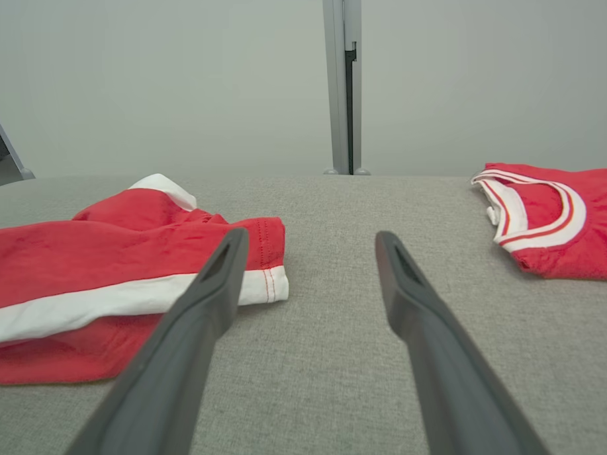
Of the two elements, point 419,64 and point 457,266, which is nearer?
point 457,266

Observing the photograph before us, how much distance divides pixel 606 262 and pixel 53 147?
1188 millimetres

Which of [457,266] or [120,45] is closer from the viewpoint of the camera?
[457,266]

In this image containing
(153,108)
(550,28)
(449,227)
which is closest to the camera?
(449,227)

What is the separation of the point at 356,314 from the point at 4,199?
552 millimetres

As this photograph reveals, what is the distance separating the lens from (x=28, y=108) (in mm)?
866

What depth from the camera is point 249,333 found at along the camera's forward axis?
0.221m

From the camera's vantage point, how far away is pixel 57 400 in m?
0.200

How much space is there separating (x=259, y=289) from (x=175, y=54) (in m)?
0.663

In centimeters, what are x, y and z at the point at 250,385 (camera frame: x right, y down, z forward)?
(-3.1, 9.2, 19.2)

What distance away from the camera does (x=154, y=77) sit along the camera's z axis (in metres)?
0.727

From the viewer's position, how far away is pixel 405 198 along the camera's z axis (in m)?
0.359

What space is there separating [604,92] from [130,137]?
40.14 inches

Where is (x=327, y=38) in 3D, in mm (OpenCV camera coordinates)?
(44, -356, 598)

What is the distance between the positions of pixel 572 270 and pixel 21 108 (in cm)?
121.2

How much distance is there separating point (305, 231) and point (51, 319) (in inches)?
7.80

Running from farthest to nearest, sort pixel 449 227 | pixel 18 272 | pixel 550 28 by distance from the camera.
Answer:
pixel 550 28 > pixel 449 227 > pixel 18 272

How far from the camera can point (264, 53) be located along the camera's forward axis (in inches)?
25.18

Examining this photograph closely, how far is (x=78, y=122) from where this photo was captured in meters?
0.849

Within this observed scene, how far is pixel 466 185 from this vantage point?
38.5cm

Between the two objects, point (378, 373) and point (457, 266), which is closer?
point (378, 373)

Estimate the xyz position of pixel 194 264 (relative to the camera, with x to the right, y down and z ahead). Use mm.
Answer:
(-70, 24, 213)

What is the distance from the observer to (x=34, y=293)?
0.205 m
